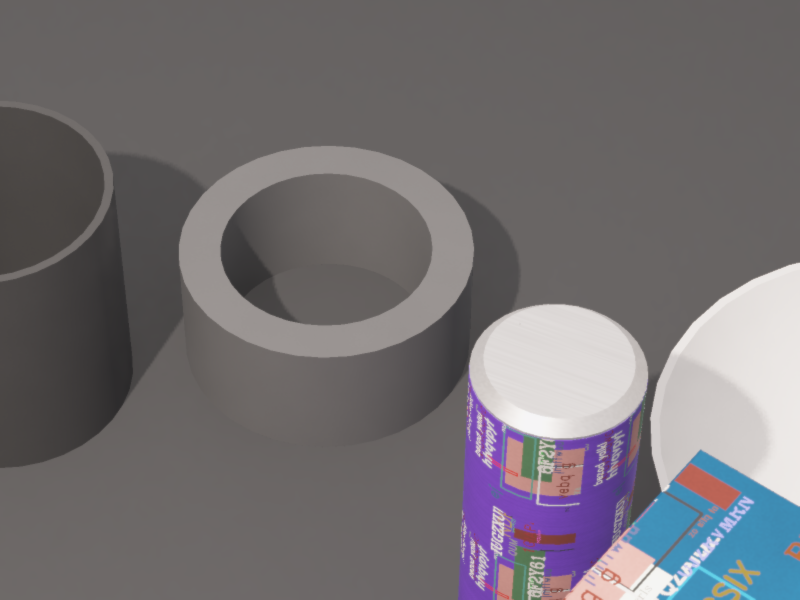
Which is nearer to the camera, would you say: pixel column 246, row 120 or pixel column 721, row 421?
Pixel column 721, row 421
Please tell me the depth of pixel column 55, row 408 as seen from the camera. In centimetres, please.
About 84.3 cm
Where along the depth axis is pixel column 78, row 537, counting from the camera? In centimetres, please.
About 83.7 cm
Give me the depth of pixel column 381, row 92. In centimetres, please.
About 99.4 cm
From pixel column 78, row 537, how far is pixel column 783, row 437? In centimetres, please.
About 25.1 cm
Is pixel column 783, row 437 or pixel column 503, row 364 the nearer one?
Pixel column 503, row 364
What distance is there between pixel column 503, row 364 and pixel column 55, row 408? In centimetres, please.
About 19.9 cm
how far away is pixel column 381, row 92 from pixel column 246, row 120
In centimetres, please.
About 5.7 cm
